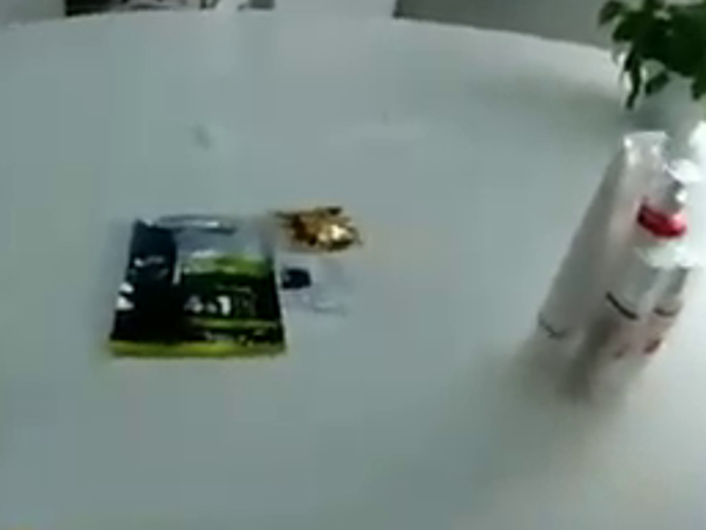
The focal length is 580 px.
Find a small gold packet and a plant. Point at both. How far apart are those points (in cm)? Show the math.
Small gold packet: at (320, 226), depth ≈ 49.5 cm
Plant: at (696, 53), depth ≈ 90.2 cm
Gap in the image plane ≈ 70.0 cm
Depth gap = 90.2 − 49.5 = 40.7 cm
Total distance = √(gap in the image plane² + depth gap²) = √(70.0² + 40.7²) = 81.0 cm
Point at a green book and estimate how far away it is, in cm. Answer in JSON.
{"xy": [201, 286], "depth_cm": 40.0}
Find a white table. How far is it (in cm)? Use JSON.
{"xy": [347, 512], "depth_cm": 29.6}
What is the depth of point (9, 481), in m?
0.246
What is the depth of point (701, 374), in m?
0.465
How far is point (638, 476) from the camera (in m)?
0.359
